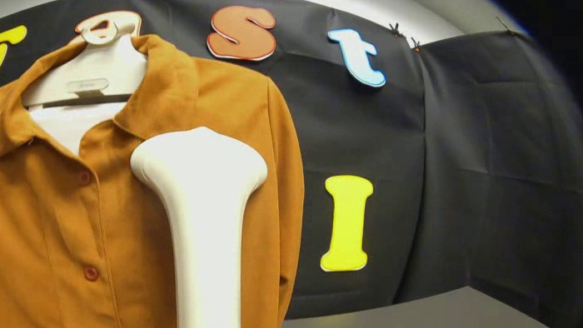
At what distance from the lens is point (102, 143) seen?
191 millimetres

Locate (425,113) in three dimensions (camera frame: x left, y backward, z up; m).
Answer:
(-0.525, -0.951, 0.249)

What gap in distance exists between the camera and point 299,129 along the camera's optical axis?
0.73 metres

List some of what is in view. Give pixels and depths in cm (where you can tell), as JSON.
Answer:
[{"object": "orange-brown buttoned shirt", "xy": [47, 249], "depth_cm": 15.7}, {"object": "white garment steamer", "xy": [206, 249], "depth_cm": 11.2}, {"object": "white hanger", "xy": [89, 78]}]

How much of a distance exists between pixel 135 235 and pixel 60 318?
128mm

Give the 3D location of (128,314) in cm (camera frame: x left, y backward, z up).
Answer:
(13.5, -16.8, -14.5)

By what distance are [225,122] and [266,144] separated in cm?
4.4

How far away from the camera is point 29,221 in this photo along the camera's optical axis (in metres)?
0.15

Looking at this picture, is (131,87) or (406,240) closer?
(131,87)

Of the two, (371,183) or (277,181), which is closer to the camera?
(277,181)

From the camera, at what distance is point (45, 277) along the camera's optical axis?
0.15 m

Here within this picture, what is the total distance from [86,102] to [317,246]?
66.3cm

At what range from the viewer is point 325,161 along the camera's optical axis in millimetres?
747

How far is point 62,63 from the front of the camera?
215mm

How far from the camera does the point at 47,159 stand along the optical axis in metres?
0.17

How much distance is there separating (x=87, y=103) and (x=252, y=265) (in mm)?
241

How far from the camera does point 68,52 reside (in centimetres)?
21.4

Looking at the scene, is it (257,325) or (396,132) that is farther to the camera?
(396,132)
